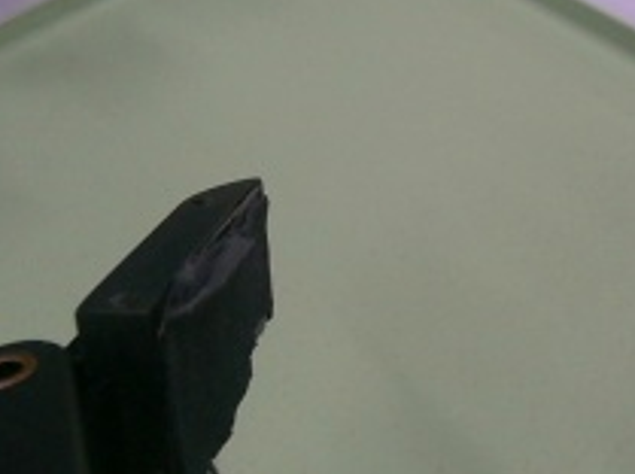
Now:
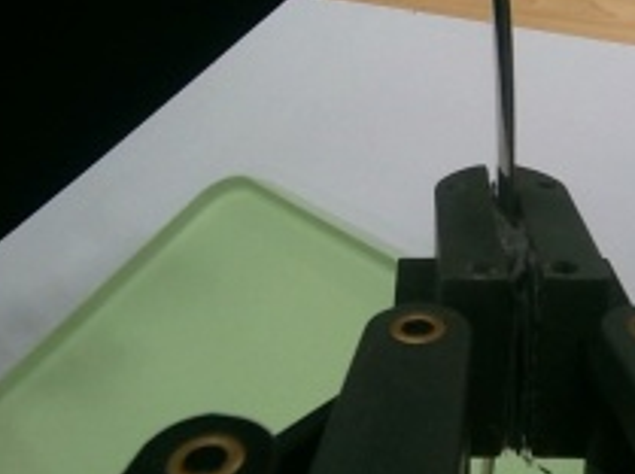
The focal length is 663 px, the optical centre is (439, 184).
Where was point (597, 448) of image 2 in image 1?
on the gripper
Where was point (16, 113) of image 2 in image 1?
out of view
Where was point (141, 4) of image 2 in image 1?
out of view
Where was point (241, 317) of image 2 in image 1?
[341, 42]
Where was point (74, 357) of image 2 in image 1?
[70, 44]
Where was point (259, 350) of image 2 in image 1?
[374, 85]
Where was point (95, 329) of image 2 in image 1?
[104, 18]
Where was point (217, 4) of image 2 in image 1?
out of view
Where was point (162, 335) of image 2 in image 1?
[213, 43]
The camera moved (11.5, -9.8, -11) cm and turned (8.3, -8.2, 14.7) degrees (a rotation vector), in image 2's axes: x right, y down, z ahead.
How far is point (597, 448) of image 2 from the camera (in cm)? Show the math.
Match in image 1: it moves with the camera, so can't triangulate
Depth by eye ~ 7.7 cm
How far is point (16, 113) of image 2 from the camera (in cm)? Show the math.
Match in image 1: out of view, so can't triangulate
Depth by eye ~ 98.6 cm
